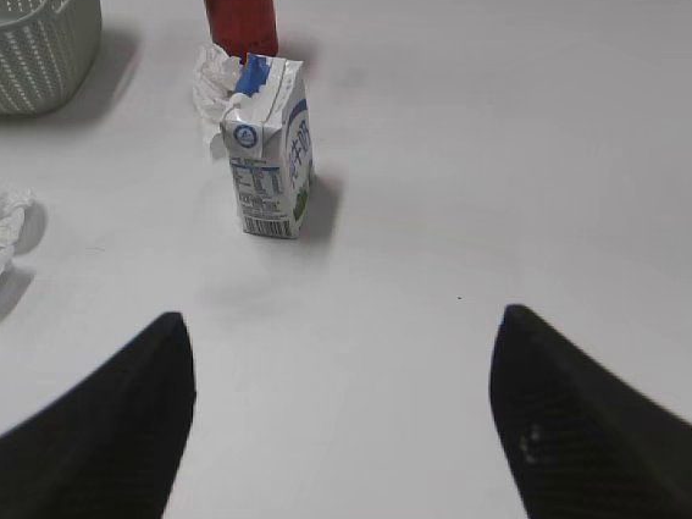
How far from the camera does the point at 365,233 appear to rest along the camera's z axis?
16.20 inches

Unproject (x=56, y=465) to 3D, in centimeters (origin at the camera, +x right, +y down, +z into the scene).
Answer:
(-3.3, 2.4, 7.1)

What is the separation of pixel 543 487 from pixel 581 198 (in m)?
0.361

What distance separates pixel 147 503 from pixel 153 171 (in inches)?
15.04

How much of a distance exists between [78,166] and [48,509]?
1.421ft

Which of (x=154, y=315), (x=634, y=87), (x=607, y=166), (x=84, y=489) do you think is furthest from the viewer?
(x=634, y=87)

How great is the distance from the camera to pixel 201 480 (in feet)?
1.059

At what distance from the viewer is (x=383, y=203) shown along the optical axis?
42.6 cm

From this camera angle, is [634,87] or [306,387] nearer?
[306,387]

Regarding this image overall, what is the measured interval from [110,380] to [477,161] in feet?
1.283

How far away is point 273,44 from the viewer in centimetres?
50.5

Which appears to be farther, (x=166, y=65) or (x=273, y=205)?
(x=166, y=65)

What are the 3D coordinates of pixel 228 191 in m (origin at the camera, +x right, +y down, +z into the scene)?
(-0.085, -0.050, 0.435)

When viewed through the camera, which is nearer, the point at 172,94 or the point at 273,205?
the point at 273,205

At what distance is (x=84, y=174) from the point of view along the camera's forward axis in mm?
446

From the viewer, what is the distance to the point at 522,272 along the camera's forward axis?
0.392 meters

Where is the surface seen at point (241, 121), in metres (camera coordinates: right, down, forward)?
(-0.059, -0.077, 0.332)

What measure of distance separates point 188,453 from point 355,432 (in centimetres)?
9.1

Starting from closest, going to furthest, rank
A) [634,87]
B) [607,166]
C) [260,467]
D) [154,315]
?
[260,467], [154,315], [607,166], [634,87]

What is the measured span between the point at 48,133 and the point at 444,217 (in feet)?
1.031

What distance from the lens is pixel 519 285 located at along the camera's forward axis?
38.6 cm

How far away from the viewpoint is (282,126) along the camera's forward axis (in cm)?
33.6

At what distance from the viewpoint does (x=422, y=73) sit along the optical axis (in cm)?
50.3
